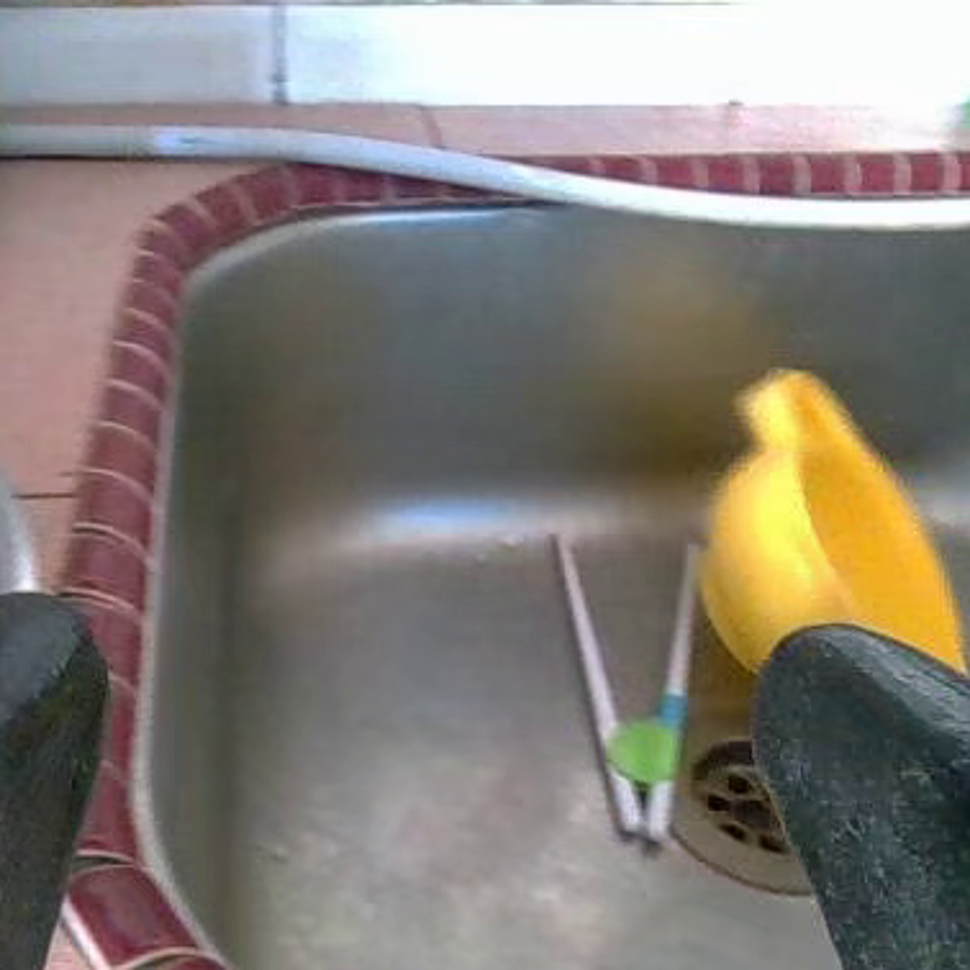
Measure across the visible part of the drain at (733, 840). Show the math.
Real size: about 5.0 cm
Endpoints: (700, 759), (753, 887)
Size in pixels = sqrt((753 - 700)^2 + (887 - 759)^2) = 139 px
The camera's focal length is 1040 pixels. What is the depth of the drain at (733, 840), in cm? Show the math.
Depth = focal length * real size / size in pixels = 1040 * 5.0 / 139 = 37.4 cm
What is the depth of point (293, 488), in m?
0.403
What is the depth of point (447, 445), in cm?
41.9
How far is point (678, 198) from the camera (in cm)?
36.2
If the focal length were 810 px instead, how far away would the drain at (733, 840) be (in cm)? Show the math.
Depth = focal length * real size / size in pixels = 810 * 5.0 / 139 = 29.1 cm
